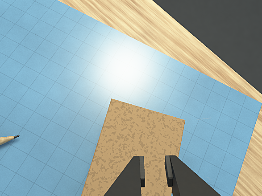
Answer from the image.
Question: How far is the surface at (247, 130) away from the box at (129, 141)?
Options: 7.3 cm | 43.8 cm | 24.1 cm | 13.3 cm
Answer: 13.3 cm

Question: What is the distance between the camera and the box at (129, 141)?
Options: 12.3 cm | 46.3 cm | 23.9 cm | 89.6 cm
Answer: 23.9 cm

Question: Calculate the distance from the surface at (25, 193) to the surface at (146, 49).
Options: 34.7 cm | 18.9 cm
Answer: 18.9 cm

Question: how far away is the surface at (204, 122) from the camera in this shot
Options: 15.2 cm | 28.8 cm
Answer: 28.8 cm

